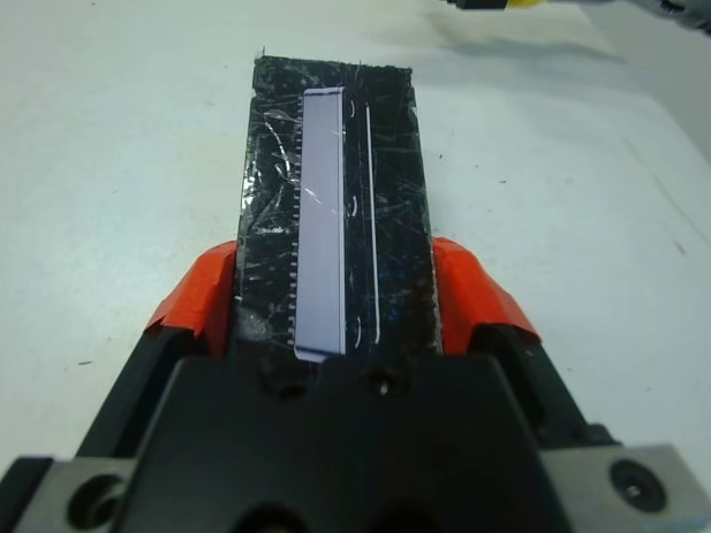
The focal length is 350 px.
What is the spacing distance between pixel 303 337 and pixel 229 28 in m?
0.20

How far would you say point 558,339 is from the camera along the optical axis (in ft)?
0.44

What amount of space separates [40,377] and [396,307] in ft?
0.36

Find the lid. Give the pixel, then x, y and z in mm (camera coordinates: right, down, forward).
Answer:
(335,141), at (-7, -46, 128)

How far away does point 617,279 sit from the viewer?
15.3 centimetres

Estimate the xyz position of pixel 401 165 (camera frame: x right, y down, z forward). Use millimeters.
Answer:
(16, -36, 127)

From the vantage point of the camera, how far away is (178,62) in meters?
0.18

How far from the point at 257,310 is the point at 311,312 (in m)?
0.02

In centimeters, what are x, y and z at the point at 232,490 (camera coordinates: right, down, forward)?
(-1.5, 2.8, 4.2)

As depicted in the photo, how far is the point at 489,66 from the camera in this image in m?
0.23

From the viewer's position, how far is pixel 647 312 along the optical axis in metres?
0.15

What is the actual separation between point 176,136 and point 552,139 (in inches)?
7.60

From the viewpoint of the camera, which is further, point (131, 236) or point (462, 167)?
point (462, 167)

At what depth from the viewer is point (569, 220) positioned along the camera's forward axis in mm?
167

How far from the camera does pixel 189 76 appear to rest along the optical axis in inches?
6.98

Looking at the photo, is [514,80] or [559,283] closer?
[559,283]

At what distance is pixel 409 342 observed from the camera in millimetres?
100
